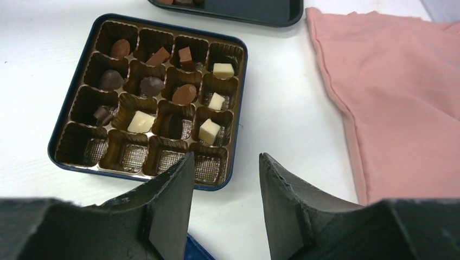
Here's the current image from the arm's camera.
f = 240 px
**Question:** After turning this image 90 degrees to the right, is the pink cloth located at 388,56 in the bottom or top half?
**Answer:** Bottom.

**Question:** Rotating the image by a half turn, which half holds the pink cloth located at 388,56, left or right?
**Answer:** Left.

